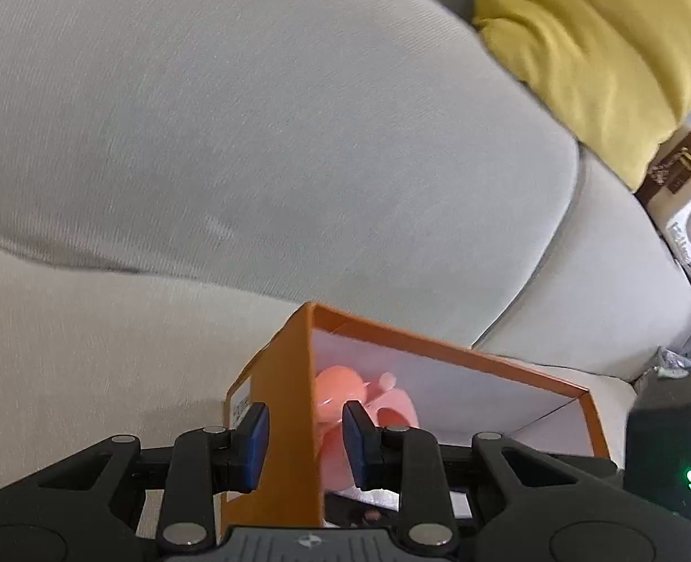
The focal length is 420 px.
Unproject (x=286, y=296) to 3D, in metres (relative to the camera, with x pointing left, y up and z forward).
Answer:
(0.050, -0.013, 0.358)

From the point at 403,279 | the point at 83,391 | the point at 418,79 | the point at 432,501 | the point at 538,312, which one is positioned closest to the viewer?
the point at 432,501

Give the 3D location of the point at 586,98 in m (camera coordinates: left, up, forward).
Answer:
(-0.271, 0.205, 0.382)

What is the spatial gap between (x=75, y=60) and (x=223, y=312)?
215mm

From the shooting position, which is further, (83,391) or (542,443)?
(542,443)

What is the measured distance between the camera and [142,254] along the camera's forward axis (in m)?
0.289

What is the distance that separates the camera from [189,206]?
11.24 inches

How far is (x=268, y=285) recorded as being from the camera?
1.134ft

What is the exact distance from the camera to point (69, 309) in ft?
0.764

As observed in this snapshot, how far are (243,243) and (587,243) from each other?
16.70 inches

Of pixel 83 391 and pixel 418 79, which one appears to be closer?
pixel 83 391

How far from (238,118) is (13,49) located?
17.0 cm

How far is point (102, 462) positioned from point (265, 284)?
0.271m

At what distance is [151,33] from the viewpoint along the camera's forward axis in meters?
0.216

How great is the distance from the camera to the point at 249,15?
235 mm

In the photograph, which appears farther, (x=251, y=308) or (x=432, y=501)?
(x=251, y=308)

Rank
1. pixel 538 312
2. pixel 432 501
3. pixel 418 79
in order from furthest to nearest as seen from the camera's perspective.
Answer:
pixel 538 312, pixel 418 79, pixel 432 501

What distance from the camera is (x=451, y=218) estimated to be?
0.379 meters

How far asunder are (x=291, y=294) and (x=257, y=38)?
0.209 meters

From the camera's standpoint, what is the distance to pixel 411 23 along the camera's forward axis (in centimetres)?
28.1

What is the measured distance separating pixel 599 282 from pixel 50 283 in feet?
2.121

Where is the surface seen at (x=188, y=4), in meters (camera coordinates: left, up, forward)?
(0.095, 0.181, 0.216)

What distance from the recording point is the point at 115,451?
3.11 inches
